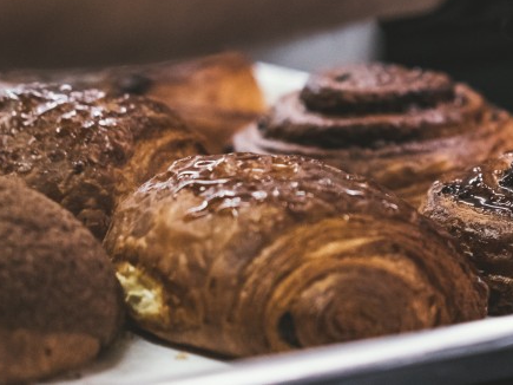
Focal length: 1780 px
Range to the chocolate swirl pastry near (x=282, y=256)?
19.1 inches.
Range to the spot at pixel (x=77, y=141)?
22.1 inches.
Range to the spot at pixel (x=395, y=93)?
26.1 inches.
